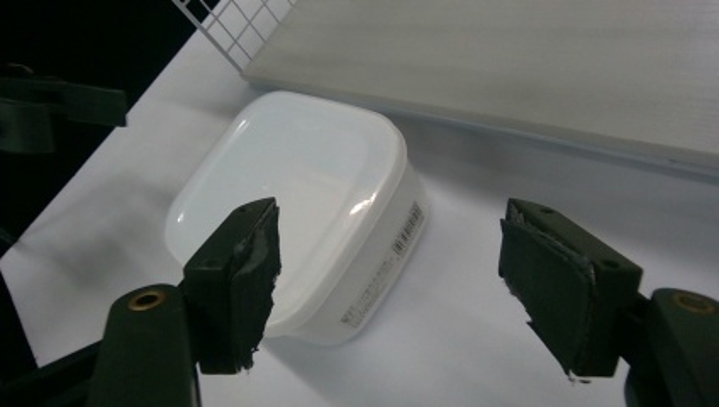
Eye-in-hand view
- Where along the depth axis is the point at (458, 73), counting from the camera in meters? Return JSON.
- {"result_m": 0.232}
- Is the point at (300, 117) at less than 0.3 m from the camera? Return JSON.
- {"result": true}
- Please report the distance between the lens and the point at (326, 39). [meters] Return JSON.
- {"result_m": 0.318}
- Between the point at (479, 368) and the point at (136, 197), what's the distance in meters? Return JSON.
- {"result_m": 0.350}
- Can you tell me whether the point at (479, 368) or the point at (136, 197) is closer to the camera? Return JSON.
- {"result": "point at (479, 368)"}
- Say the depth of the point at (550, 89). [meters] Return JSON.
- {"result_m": 0.197}
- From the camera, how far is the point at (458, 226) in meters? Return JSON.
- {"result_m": 0.200}
